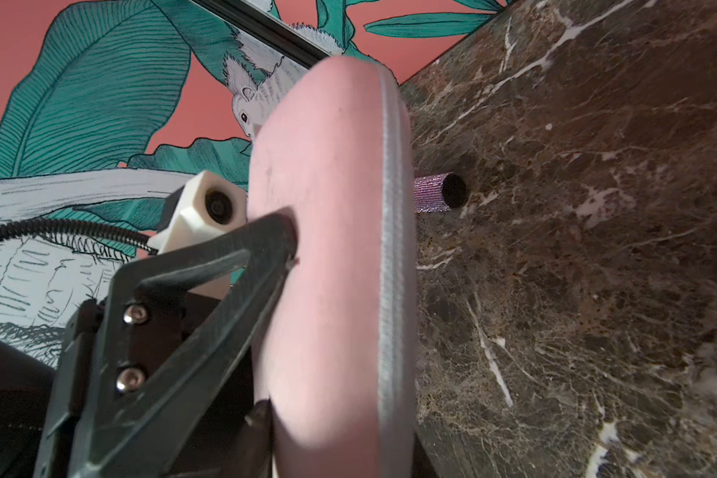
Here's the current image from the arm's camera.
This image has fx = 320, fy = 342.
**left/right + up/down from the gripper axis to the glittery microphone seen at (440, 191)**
0.114 m right, 0.032 m down

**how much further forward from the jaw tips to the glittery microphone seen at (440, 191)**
Around 0.244 m

